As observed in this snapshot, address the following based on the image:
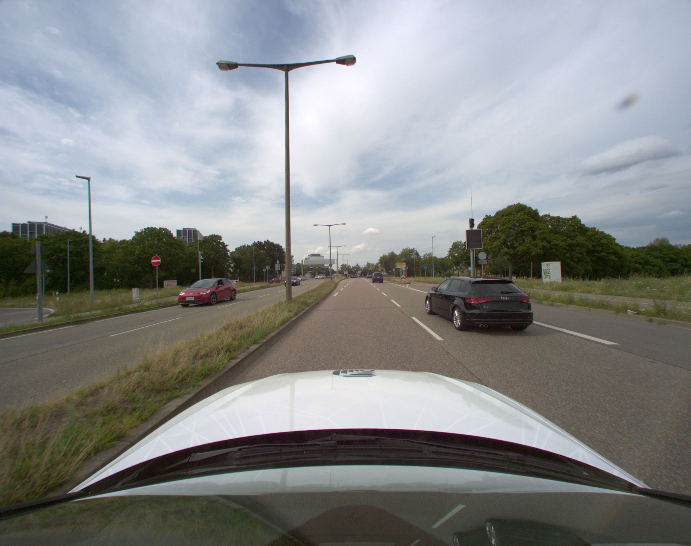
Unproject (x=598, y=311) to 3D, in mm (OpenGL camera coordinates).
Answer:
(9108, -1442, -9490)

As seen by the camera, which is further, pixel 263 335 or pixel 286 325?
pixel 286 325

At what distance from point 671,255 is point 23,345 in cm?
12828

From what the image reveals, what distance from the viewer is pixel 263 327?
5700 mm

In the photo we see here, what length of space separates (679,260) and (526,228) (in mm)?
85439

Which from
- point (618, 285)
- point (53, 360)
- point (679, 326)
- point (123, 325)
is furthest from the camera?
point (618, 285)

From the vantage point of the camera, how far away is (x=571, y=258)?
1691 inches

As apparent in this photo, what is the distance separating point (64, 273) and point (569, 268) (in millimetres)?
86316

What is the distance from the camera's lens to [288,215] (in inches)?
409

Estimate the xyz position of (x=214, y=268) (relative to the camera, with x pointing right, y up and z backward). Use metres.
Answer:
(-34.30, 0.81, -65.24)

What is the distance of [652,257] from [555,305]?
95260mm

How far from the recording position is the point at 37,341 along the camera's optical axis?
733 centimetres

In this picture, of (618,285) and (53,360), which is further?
(618,285)

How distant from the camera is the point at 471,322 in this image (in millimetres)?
6073

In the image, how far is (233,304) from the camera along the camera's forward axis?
14.7 meters

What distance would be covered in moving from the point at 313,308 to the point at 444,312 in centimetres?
527

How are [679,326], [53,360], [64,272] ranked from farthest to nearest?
1. [64,272]
2. [679,326]
3. [53,360]

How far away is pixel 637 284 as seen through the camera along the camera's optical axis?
13629 mm

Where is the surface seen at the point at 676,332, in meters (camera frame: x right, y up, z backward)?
(7.91, -1.47, -6.27)

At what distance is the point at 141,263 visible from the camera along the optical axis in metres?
50.2

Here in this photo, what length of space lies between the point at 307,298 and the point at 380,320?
510cm

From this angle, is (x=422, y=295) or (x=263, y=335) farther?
(x=422, y=295)

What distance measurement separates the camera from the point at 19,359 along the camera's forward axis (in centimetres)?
540
